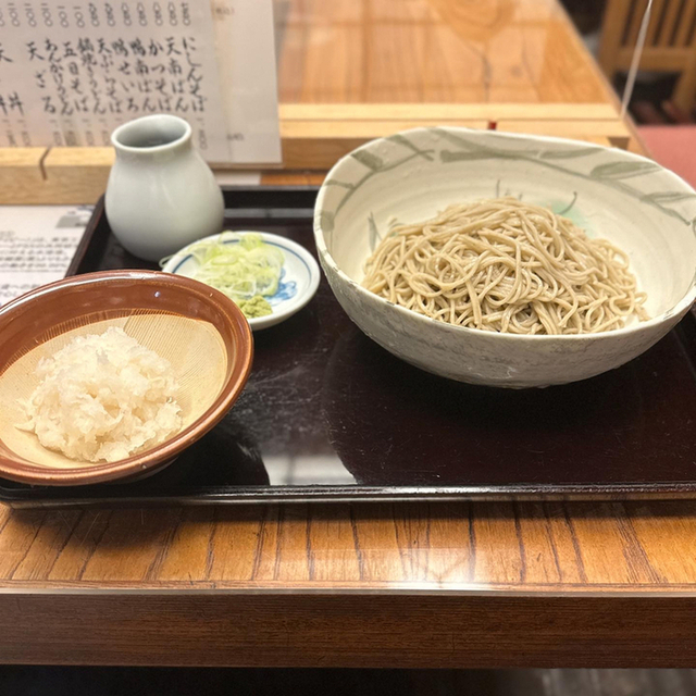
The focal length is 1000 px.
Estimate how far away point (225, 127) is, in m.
0.70
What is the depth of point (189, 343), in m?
0.53
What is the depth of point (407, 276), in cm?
58.0
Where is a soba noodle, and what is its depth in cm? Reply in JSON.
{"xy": [507, 272], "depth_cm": 57.0}
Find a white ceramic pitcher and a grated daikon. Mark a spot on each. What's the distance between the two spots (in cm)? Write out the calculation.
White ceramic pitcher: pixel (160, 188), depth ≈ 61.4 cm
Grated daikon: pixel (103, 398), depth ≈ 48.9 cm
Difference across the image ≈ 12.3 cm
Depth difference = 61.4 − 48.9 = 12.5 cm
Distance = √(difference across the image² + depth difference²) = √(12.3² + 12.5²) = 17.5 cm
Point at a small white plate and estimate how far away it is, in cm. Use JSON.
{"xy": [288, 284], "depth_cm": 61.9}
